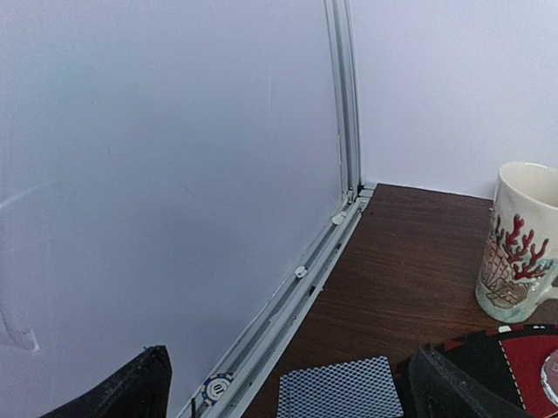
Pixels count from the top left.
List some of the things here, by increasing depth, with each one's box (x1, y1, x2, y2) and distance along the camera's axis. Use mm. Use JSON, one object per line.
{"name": "white coral mug", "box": [475, 162, 558, 323], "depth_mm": 192}
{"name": "poker chip", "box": [201, 374, 233, 406], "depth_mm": 265}

